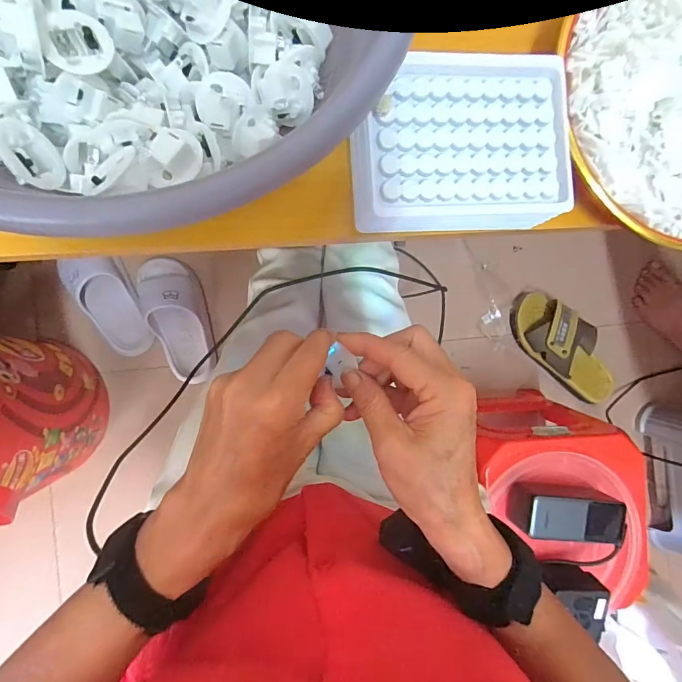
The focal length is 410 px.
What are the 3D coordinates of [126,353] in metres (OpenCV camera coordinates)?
(-0.383, 0.022, 0.728)

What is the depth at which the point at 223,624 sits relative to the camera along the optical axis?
0.260m

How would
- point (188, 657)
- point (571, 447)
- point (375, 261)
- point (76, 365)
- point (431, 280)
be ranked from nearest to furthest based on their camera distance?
1. point (188, 657)
2. point (375, 261)
3. point (571, 447)
4. point (76, 365)
5. point (431, 280)

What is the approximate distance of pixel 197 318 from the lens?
0.737 metres

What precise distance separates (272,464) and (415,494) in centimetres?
7.7

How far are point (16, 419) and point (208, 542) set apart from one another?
1.341 ft

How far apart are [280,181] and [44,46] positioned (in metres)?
0.142

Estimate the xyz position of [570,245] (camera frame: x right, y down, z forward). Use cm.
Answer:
(46.5, -19.4, 82.7)

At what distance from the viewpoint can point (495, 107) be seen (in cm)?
25.7

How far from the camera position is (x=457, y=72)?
0.250 metres

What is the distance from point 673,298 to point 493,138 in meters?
0.826

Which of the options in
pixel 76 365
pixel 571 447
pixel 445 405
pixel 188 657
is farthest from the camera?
pixel 76 365

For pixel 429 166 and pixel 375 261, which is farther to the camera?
pixel 375 261

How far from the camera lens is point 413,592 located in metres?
0.261

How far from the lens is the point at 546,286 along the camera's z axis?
83.9 cm

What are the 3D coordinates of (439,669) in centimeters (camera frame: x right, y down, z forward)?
(5.5, 18.2, 22.6)

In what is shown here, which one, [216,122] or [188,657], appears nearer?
[216,122]

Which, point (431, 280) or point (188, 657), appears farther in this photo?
point (431, 280)

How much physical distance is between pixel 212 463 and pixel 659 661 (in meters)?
0.724

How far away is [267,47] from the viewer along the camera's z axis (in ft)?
0.764

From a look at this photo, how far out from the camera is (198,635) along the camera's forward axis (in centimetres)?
26.0

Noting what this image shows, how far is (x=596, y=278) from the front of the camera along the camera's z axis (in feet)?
2.738

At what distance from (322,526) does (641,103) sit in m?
0.375
